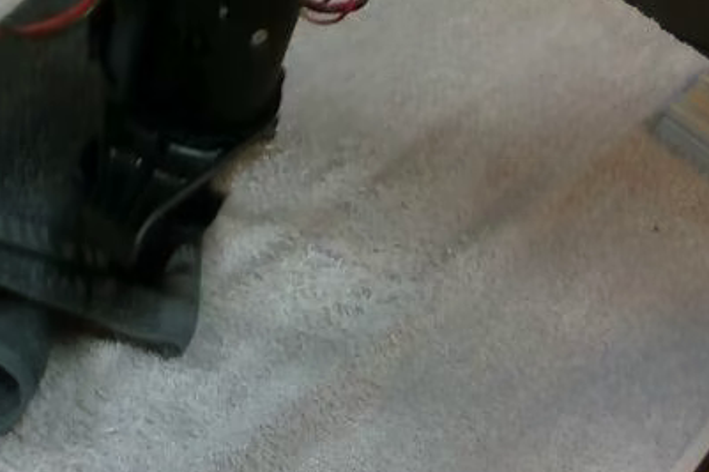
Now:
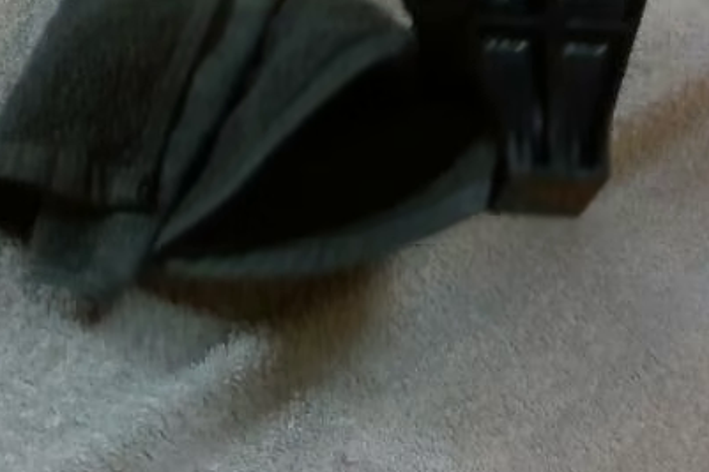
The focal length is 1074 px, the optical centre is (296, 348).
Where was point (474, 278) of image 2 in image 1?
[303, 456]
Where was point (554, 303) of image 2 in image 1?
out of view
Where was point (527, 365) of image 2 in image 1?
out of view
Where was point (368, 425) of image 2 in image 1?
out of view
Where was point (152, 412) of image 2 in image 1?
out of view
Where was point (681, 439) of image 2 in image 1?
out of view
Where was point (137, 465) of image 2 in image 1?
out of view
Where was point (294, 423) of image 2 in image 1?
out of view
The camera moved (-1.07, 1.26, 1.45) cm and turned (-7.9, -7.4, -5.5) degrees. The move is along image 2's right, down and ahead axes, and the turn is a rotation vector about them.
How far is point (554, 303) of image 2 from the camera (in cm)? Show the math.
Match in image 1: out of view, so can't triangulate
Depth by eye ≈ 39.6 cm
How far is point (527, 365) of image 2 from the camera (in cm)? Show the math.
Match in image 1: out of view, so can't triangulate
Depth by eye ≈ 38.4 cm
